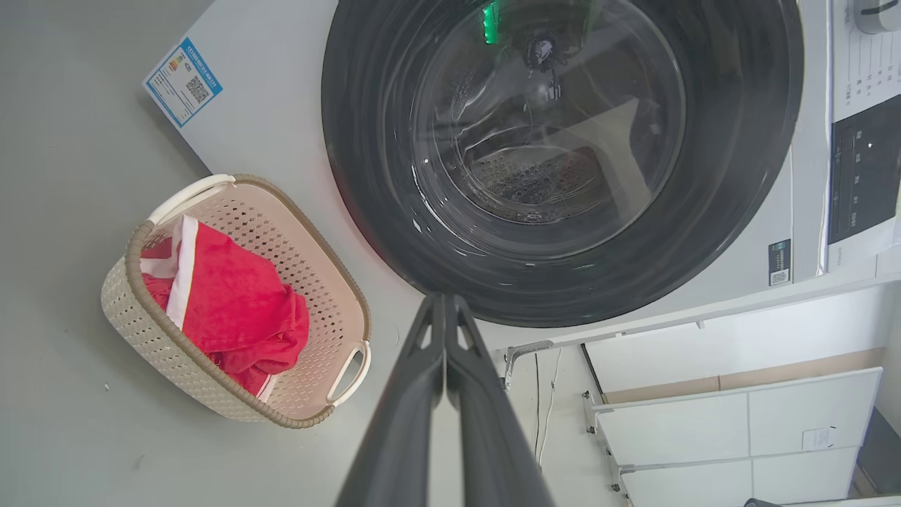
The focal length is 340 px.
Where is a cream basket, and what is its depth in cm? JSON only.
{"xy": [236, 203], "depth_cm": 40.2}
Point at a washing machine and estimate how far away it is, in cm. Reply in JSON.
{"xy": [580, 160], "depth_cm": 40.7}
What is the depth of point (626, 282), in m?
0.401
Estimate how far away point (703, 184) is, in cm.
33.6
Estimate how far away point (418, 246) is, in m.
0.437
